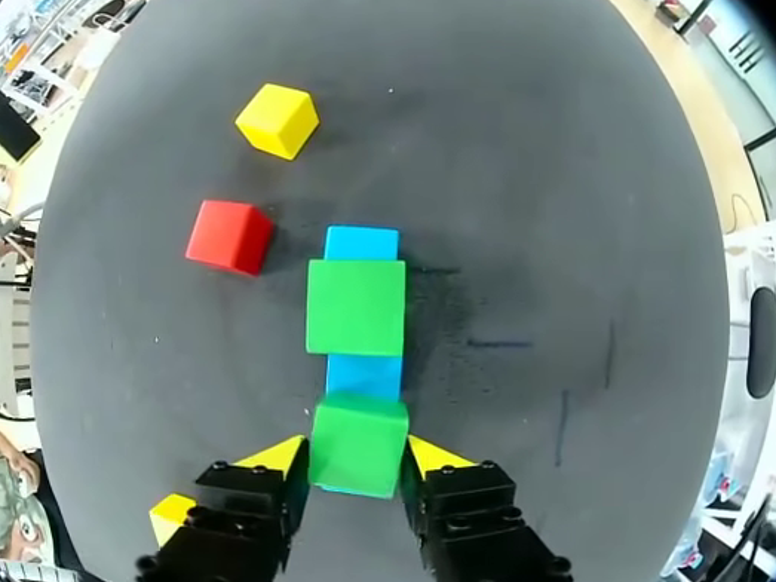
Query: From this camera angle, which side of the red cube at pixel (232, 232) should you avoid searching to find the green cube at pixel (353, 296): right or left?
a: right
b: left
Result: b
Query: Sliding the red cube at pixel (232, 232) straight sideways out of the frame, which way is the longer trip, left or right?
a: right
b: left
Result: a
